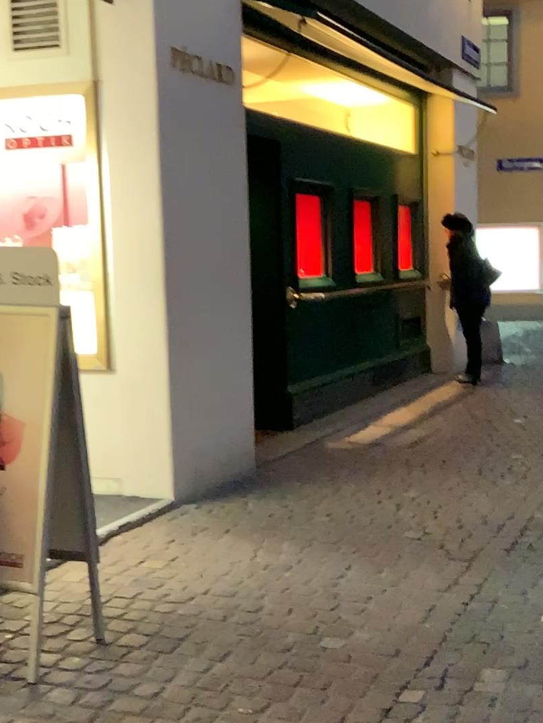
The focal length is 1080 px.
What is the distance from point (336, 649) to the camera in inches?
139

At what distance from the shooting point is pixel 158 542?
15.5 ft

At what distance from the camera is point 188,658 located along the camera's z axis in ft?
11.4

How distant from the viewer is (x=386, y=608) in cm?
390

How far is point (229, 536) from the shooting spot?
4.80 meters

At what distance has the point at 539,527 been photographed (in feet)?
15.6

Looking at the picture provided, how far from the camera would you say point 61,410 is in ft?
11.8
